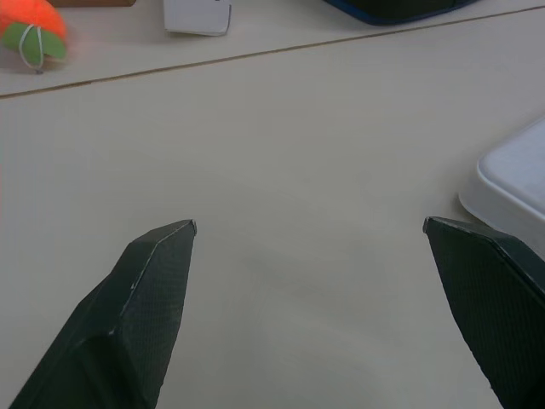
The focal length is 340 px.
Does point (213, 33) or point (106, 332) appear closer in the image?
point (106, 332)

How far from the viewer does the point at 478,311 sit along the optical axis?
0.246 feet

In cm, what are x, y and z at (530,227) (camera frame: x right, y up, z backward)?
(12.3, -1.1, -15.8)

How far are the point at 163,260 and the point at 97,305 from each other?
1.8cm

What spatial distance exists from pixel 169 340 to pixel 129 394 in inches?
0.66

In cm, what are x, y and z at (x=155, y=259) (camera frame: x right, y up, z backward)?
(-2.5, -1.1, -7.1)

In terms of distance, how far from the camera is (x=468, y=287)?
79 millimetres

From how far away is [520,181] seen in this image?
0.169m

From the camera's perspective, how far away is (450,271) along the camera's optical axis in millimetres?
88

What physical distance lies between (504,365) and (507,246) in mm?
24

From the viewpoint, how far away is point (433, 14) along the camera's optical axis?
13.79 inches

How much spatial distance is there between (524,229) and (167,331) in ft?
0.558

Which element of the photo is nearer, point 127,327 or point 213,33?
point 127,327

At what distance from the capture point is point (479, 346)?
7.4 centimetres

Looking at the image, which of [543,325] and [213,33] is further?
[213,33]

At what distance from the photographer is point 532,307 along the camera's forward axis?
6.0 cm

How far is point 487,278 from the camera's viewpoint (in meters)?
0.072

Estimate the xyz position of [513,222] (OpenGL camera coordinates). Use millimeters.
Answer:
(120, -8, -164)

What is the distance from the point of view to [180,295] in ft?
0.284
